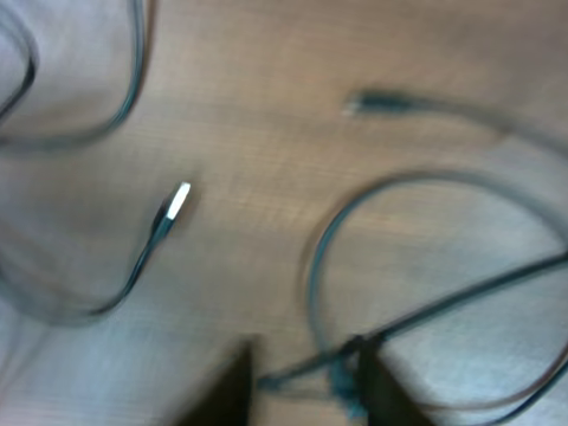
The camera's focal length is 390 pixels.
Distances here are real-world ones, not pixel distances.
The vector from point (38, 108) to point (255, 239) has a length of 0.126 m.
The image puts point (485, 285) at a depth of 0.215 m.
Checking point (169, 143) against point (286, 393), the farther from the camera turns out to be point (286, 393).
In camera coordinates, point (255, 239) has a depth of 0.211 m.
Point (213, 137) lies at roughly 0.199 m from the camera.
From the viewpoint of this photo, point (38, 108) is 0.198 m away.
